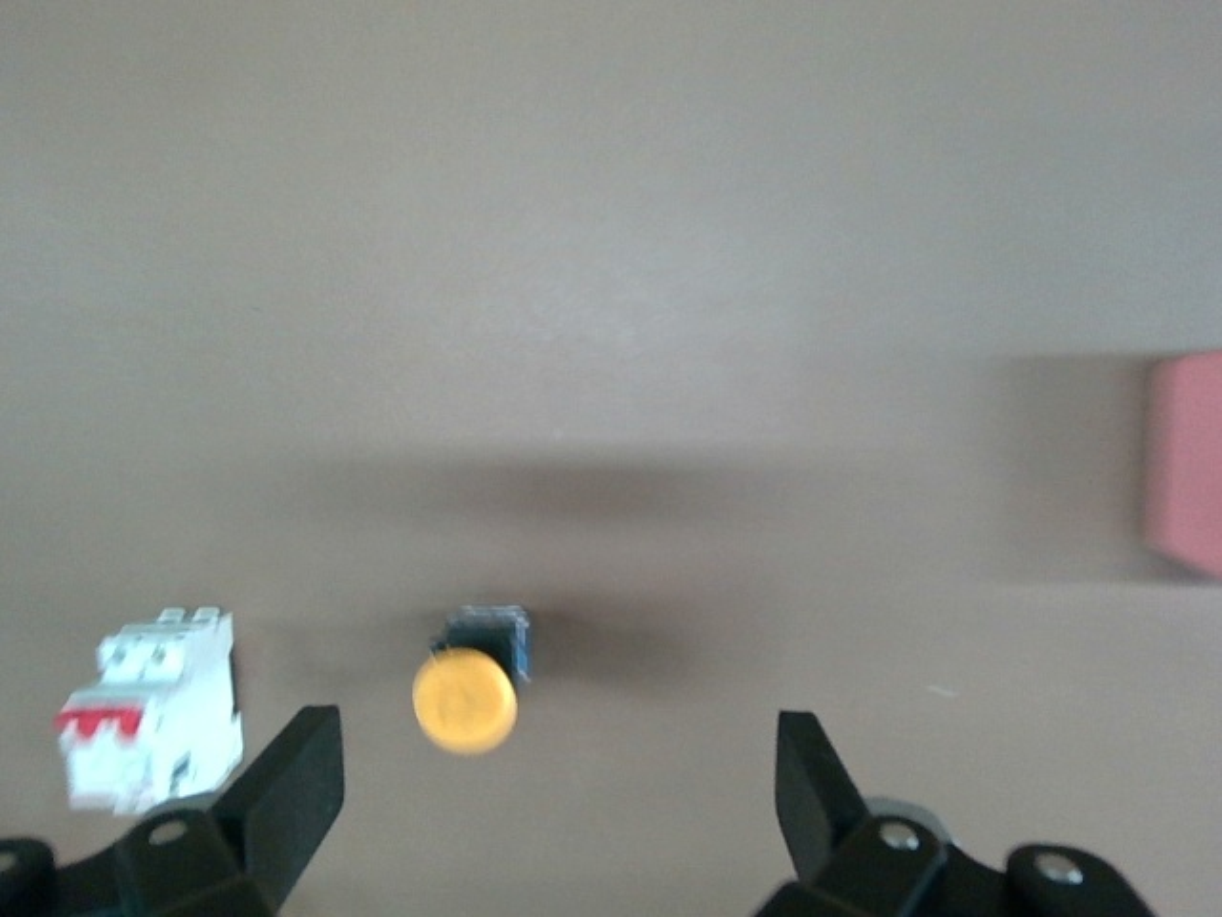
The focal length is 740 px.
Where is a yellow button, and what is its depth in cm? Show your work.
Pixel: (464, 698)
Edge pixels: (440, 652), (488, 749)
Apparent size = sqrt((488 - 440)^2 + (749 - 652)^2) = 108 px
Physical size ≈ 4.2 cm
Depth = focal length * physical size / apparent size = 740 * 4.2 / 108 = 28.8 cm
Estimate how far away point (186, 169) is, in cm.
33.9
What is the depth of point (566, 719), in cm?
36.7
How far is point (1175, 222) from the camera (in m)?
0.344
